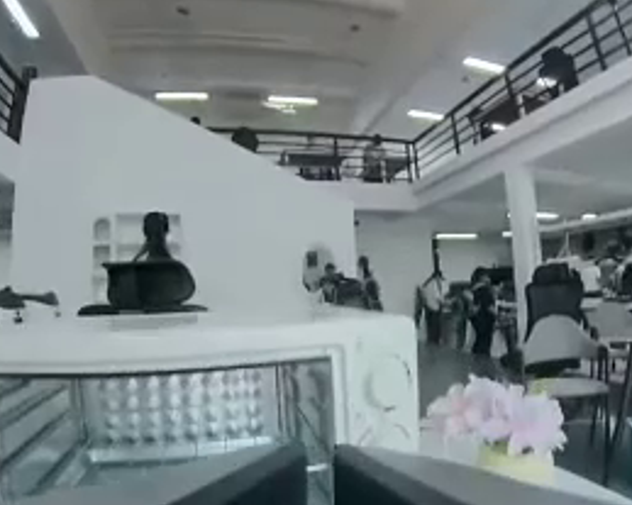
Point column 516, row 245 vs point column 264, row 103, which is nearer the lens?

Looks like point column 516, row 245.

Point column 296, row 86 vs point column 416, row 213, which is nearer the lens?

Looks like point column 416, row 213.

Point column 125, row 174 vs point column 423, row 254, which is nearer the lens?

Looks like point column 125, row 174.

